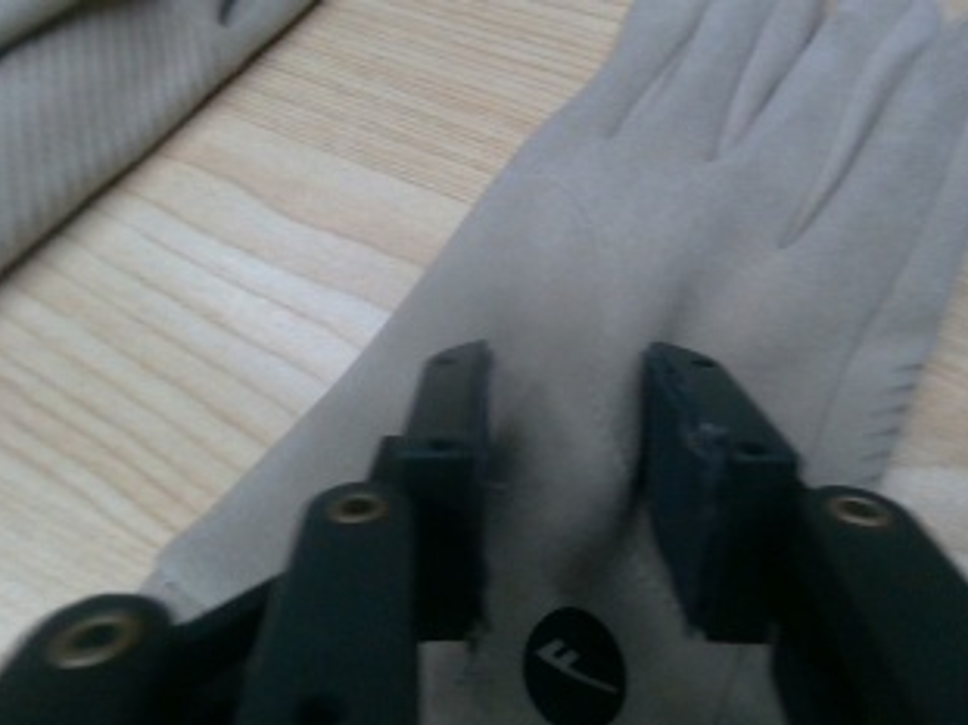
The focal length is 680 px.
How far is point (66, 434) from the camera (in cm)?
11.9
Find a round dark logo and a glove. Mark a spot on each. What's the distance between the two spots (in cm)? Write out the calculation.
Round dark logo: pixel (571, 651), depth ≈ 8.3 cm
Glove: pixel (726, 213), depth ≈ 12.0 cm
Difference in the image plane ≈ 7.0 cm
Depth difference = 12.0 - 8.3 = 3.7 cm
Total distance = sqrt(difference in the image plane^2 + depth difference^2) = sqrt(7.0^2 + 3.7^2) = 7.9 cm
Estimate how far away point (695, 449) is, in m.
0.075
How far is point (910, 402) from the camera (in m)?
0.113
